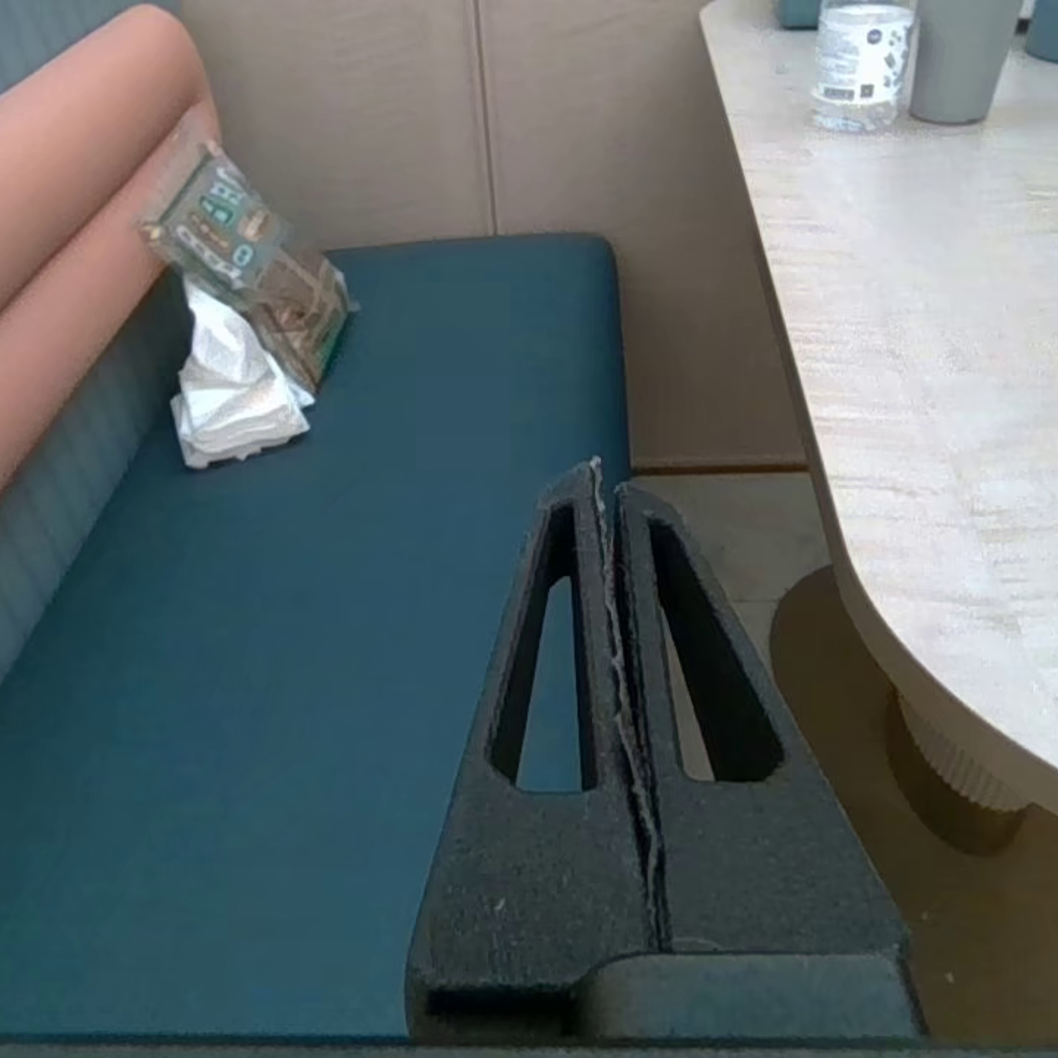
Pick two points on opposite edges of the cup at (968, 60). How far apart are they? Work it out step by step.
Real span: about 6.7 cm
Endpoints: (915, 57), (1003, 63)
Span in pixels = sqrt((1003 - 915)^2 + (63 - 57)^2) = 88 px
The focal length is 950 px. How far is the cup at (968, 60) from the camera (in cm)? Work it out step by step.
Distance from the camera = focal length * real span / span in pixels = 950 * 6.7 / 88 = 72.3 cm
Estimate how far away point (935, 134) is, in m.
0.761
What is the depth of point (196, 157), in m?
1.123
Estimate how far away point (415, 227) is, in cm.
152.0
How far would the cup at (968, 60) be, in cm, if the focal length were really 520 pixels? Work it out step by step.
Distance from the camera = focal length * real span / span in pixels = 520 * 6.7 / 88 = 39.6 cm
